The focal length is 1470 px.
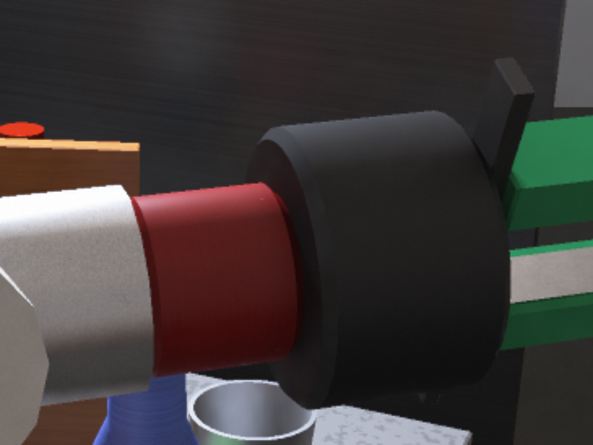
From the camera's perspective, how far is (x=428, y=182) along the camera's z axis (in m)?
0.386

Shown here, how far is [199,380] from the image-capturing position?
114.0 centimetres

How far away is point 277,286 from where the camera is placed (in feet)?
1.259

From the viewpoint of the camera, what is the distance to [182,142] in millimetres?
1227

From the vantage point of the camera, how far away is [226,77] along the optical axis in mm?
1195

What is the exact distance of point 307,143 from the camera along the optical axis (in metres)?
0.390

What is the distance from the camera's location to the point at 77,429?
0.952 m
